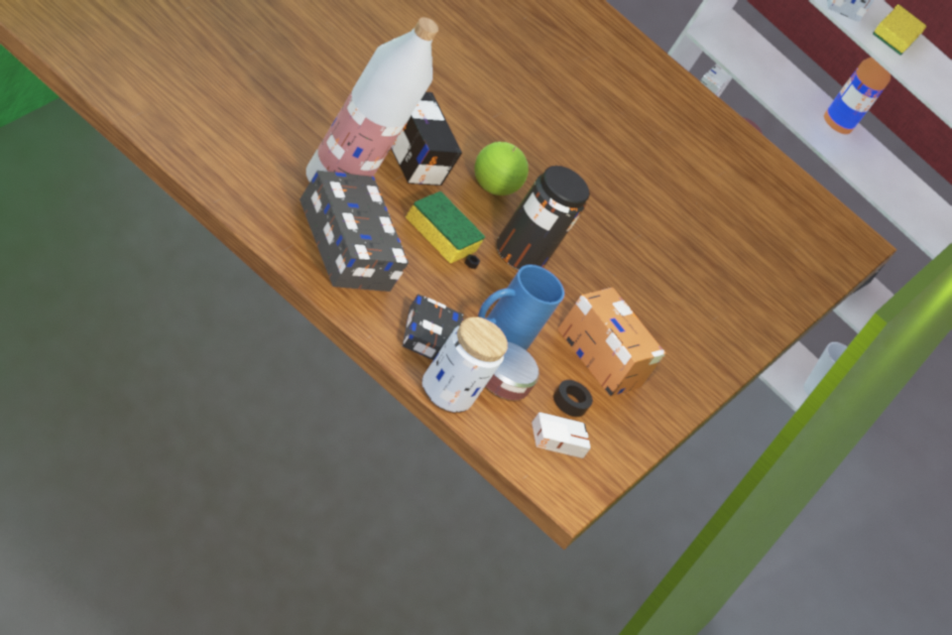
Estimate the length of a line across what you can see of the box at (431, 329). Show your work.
Physical size: about 6.2 cm
Opposite edges: (408, 319), (449, 337)
Size in pixels = sqrt((449 - 408)^2 + (337 - 319)^2) = 45 px
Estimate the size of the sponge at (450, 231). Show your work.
Physical size: about 10.7 cm
Opposite edges: (419, 200), (471, 253)
Size in pixels = sqrt((471 - 419)^2 + (253 - 200)^2) = 74 px
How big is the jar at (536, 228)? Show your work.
Physical size: about 16.6 cm
Opposite edges: (512, 266), (574, 172)
Size in pixels = sqrt((574 - 512)^2 + (266 - 172)^2) = 113 px
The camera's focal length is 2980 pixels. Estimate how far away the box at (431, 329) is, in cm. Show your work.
Depth = focal length * physical size / size in pixels = 2980 * 6.2 / 45 = 410.6 cm
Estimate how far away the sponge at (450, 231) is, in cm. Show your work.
Depth = focal length * physical size / size in pixels = 2980 * 10.7 / 74 = 430.9 cm
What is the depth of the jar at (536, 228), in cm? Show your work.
Depth = focal length * physical size / size in pixels = 2980 * 16.6 / 113 = 437.8 cm
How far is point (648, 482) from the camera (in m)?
5.507
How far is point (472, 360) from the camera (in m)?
3.978
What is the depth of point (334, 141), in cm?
419.4
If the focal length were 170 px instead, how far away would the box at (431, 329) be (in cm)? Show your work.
Depth = focal length * physical size / size in pixels = 170 * 6.2 / 45 = 23.4 cm
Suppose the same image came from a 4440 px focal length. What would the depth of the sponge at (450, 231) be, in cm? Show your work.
Depth = focal length * physical size / size in pixels = 4440 * 10.7 / 74 = 642.0 cm
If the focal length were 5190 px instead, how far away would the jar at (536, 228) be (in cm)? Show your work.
Depth = focal length * physical size / size in pixels = 5190 * 16.6 / 113 = 762.4 cm
